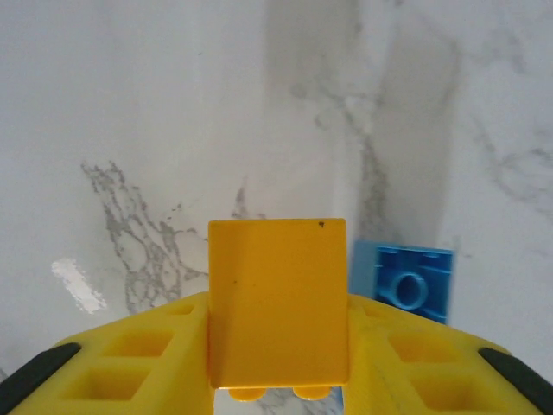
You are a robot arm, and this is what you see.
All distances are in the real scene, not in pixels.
Input: How far does the spot at (433,177) sit from the spot at (309,257)?
Output: Estimated: 0.093 meters.
Input: What's the length of the vector from the spot at (431,302) to the spot at (530,186)?
Output: Somewhere around 0.083 meters.
Input: Calculate the distance from the spot at (364,180) to the spot at (104,31).
Output: About 0.115 meters apart.
Input: By how much does the camera's distance to the spot at (530,186) exceed its distance to the spot at (104,31)?
Output: Depth difference is 0.032 meters.
Input: Along the viewing direction, how far away is the spot at (364,180)?
Output: The camera is 0.141 meters from the spot at (364,180).
Input: Need depth of the spot at (309,257) from the camera.
Output: I'd estimate 0.080 meters.
Input: Depth estimate for the spot at (433,177), please.
Output: Roughly 0.147 meters from the viewpoint.
